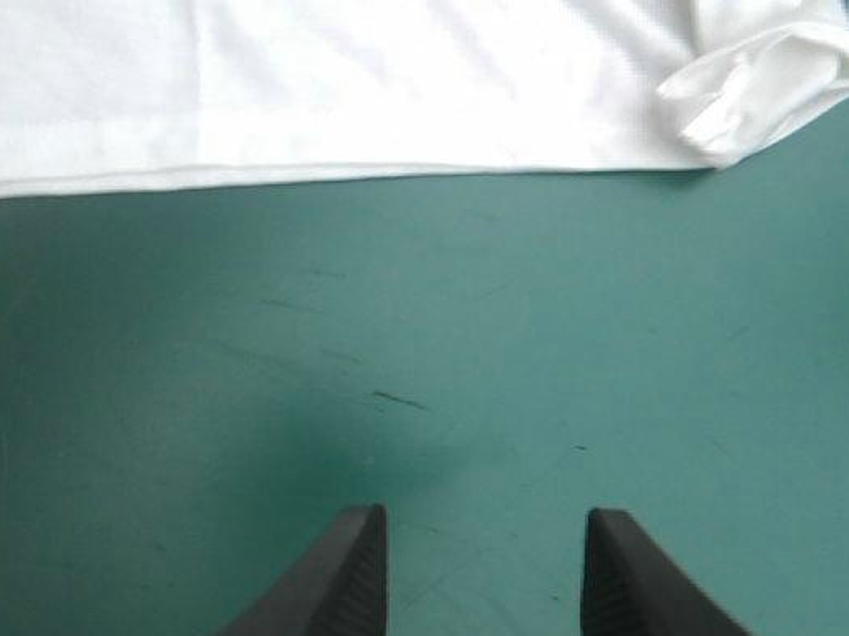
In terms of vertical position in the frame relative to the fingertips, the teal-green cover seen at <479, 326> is further up.
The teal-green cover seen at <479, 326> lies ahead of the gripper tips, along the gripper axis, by 19cm.
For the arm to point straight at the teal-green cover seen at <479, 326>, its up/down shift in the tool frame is 3cm down.
